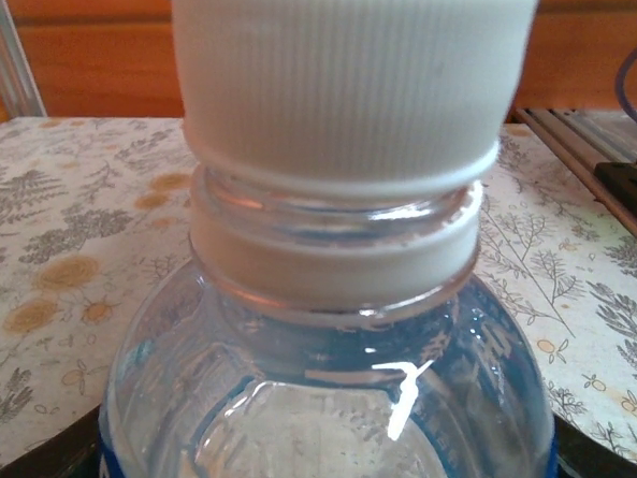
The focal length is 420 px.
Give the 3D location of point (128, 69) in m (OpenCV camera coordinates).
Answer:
(-0.274, -0.245, 0.594)

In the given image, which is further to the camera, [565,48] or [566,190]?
[565,48]

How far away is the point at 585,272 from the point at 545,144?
0.807 feet

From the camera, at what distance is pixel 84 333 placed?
0.740ft

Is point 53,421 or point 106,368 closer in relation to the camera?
point 53,421

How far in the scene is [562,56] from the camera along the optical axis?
533mm

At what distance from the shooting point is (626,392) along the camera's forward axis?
19.0 cm

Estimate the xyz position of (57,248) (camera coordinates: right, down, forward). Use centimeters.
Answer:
(-19.0, 0.7, 29.9)

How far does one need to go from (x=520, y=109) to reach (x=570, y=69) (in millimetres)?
73

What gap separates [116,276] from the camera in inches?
10.62

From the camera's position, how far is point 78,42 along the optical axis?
1.926 feet

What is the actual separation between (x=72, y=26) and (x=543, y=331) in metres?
0.681

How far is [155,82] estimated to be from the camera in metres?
0.597

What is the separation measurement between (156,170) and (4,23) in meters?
0.400

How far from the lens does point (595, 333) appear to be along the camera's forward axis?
221 millimetres

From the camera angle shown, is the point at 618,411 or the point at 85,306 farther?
the point at 85,306

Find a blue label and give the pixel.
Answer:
(114, 475)

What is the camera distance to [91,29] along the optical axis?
574 mm
